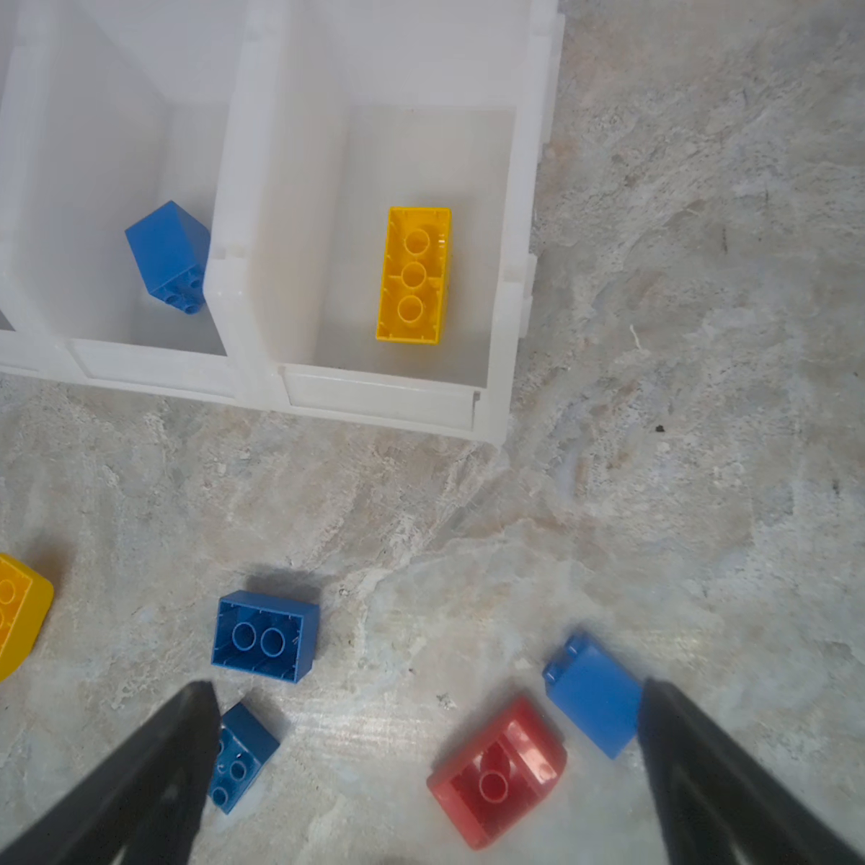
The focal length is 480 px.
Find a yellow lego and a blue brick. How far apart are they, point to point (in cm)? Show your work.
Yellow lego: pixel (419, 226), depth: about 24.7 cm
Blue brick: pixel (265, 628), depth: about 25.1 cm
Difference in the image plane: about 20.9 cm
Depth difference = 25.1 - 24.7 = 0.4 cm
Distance = sqrt(difference in the image plane^2 + depth difference^2) = sqrt(20.9^2 + 0.4^2) = 20.9 cm
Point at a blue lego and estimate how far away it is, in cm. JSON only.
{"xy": [169, 241], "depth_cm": 25.7}
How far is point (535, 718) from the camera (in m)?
0.234
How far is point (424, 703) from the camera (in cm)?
25.1
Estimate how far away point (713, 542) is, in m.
0.230
